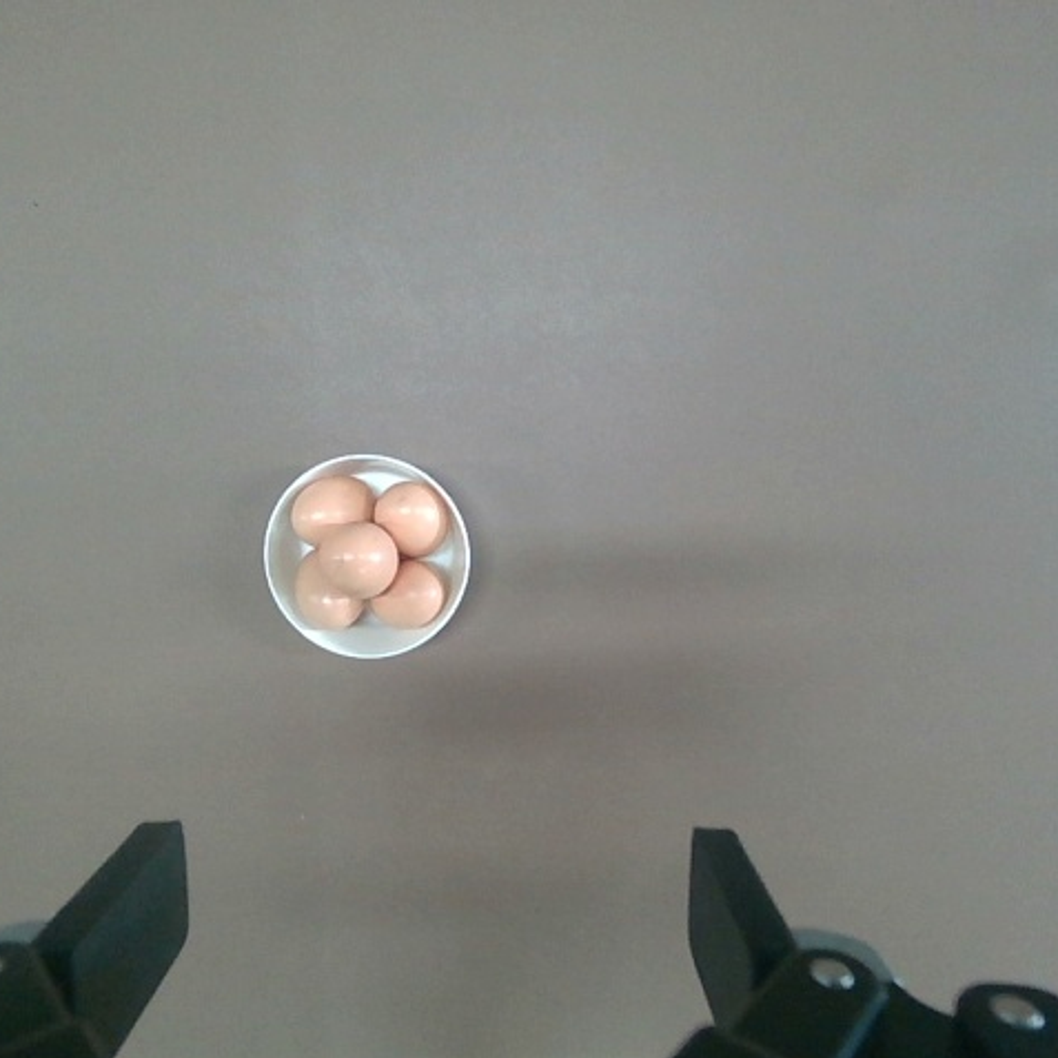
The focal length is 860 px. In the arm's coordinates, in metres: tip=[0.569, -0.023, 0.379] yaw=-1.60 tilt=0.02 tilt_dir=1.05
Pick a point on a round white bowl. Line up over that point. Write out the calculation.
Round white bowl: pixel (369, 555)
Going straight down, the gripper lands at: (491, 565)
Gap right in the image ≈ -0.064 m
Gap up in the image ≈ 0.016 m
Image right, in the arm's axes = (cos(yaw), sin(yaw)) = (cos(-1.60), sin(-1.60)) = (-0.029, -1.000)
Image up, in the arm's axes = (-sin(yaw), cos(yaw)) = (1.000, -0.029)
Move = gap right × image right + gap up × image up = -0.064 × (-0.029, -1.000) + 0.016 × (1.000, -0.029) = (0.018, 0.064) m
Target = tip + move = (0.569, -0.023) + (0.018, 0.064) = (0.587, 0.041) m
Distance to move = √(0.018² + 0.064²) = 0.066 m
Already lined up (within 0.02 m)? 0.066 ≥ 0.02, so no
